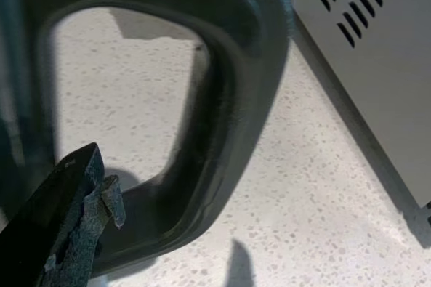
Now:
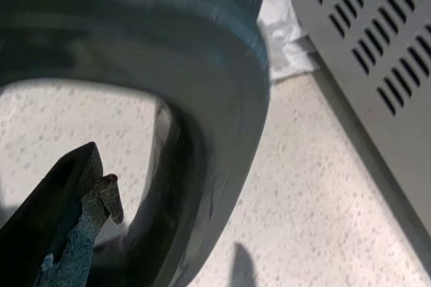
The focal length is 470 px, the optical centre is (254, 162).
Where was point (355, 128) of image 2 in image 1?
[321, 66]
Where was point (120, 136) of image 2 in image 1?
[97, 72]
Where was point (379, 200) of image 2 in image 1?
[343, 130]
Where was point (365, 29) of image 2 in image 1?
out of view
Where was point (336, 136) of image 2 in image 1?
[303, 73]
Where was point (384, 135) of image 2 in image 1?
[346, 68]
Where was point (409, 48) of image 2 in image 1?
out of view
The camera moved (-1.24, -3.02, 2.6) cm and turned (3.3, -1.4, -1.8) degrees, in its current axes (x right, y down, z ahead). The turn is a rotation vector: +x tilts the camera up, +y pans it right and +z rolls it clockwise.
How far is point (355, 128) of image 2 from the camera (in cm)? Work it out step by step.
Same point in image 1: (321, 66)
Lens distortion: small
Without the rotation = (321, 66) rotated by (-3.3, 1.4, 1.8) degrees = (335, 96)
Parallax in y = 96 − 128 = -32 px
Pixels from centre = 96 − 162 = -66 px
Depth = (focal length × move down − pixels from centre × move ahead) / parallax = (470 × (-3.02) − (-66) × 2.6) / (-32) = (-1419.4 − (-171.6)) / (-32) = -1247.8 / (-32) = 39.0 cm
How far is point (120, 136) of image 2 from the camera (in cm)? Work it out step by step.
Same point in image 1: (97, 72)
Lens distortion: small
Without the rotation = (97, 72) rotated by (-3.3, 1.4, 1.8) degrees = (114, 96)
Parallax in y = 96 − 136 = -40 px
Pixels from centre = 96 − 162 = -66 px
Depth = (focal length × move down − pixels from centre × move ahead) / parallax = (470 × (-3.02) − (-66) × 2.6) / (-40) = (-1419.4 − (-171.6)) / (-40) = -1247.8 / (-40) = 31.2 cm
